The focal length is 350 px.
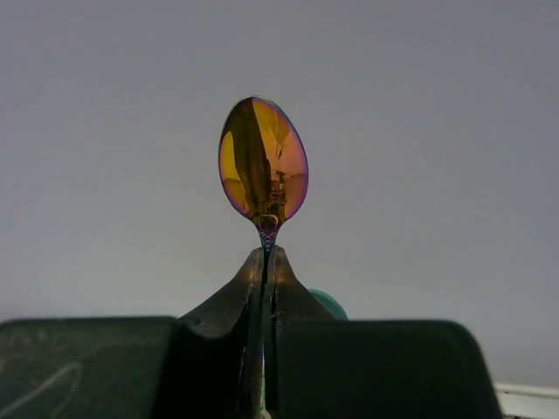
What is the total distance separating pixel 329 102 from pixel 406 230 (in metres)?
0.108

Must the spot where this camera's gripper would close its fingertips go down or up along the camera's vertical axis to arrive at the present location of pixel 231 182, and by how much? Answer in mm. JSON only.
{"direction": "up", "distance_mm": 31}

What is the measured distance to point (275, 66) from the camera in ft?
0.652

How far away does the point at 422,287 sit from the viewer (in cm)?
27.7

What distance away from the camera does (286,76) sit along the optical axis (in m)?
0.201

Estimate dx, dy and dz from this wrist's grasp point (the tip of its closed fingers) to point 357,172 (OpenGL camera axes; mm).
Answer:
(55, 45, -78)

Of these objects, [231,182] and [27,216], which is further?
[27,216]

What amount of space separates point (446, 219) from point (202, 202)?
0.586 ft

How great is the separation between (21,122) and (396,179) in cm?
27.3

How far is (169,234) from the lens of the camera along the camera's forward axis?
0.974ft

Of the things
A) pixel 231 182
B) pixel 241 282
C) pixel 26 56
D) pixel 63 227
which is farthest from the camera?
pixel 63 227

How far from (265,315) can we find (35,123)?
0.858ft

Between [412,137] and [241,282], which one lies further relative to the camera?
[412,137]

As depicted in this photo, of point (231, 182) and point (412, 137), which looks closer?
point (231, 182)

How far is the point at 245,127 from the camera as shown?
125 millimetres

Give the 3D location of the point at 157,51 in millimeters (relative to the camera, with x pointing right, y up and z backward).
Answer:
(-74, 97, -206)

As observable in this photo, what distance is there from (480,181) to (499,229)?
1.70 inches

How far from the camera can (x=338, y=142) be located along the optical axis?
0.217 m

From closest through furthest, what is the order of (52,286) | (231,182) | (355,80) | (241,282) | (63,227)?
(241,282) < (231,182) < (355,80) < (63,227) < (52,286)

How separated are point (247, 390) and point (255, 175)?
0.082m

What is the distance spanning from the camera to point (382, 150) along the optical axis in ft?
0.709

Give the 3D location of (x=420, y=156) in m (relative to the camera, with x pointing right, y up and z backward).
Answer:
(0.087, 0.035, -0.215)

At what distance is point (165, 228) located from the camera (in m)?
0.293

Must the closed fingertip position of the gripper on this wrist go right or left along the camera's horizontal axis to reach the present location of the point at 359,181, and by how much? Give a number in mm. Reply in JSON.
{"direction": "right", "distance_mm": 57}

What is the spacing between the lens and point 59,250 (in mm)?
346

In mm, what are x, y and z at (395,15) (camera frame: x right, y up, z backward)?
(58, 100, -174)

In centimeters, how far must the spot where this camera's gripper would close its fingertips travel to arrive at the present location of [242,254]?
15.1
